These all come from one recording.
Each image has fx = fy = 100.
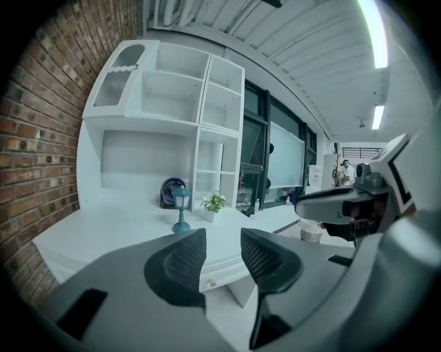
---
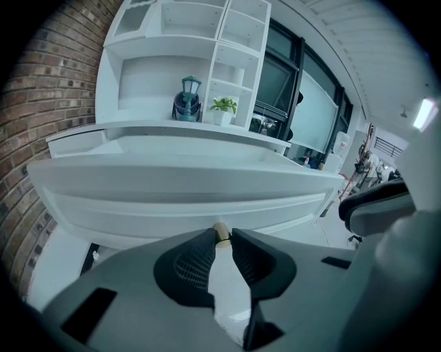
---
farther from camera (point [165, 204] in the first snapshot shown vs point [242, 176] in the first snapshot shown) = point [242, 176] in the first snapshot shown
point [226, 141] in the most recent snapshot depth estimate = 0.32 m
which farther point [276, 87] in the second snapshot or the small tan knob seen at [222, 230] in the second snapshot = point [276, 87] in the second snapshot
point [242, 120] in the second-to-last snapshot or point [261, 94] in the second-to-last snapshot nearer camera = point [242, 120] in the second-to-last snapshot
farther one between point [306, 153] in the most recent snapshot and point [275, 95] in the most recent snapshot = point [306, 153] in the most recent snapshot
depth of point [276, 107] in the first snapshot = 1.77 m
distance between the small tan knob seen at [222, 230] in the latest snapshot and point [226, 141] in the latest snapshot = 0.28 m
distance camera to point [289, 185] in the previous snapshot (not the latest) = 2.08 m
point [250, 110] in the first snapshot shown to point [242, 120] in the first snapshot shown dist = 1.17 m
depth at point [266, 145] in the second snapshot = 0.37 m
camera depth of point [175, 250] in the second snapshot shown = 0.06 m
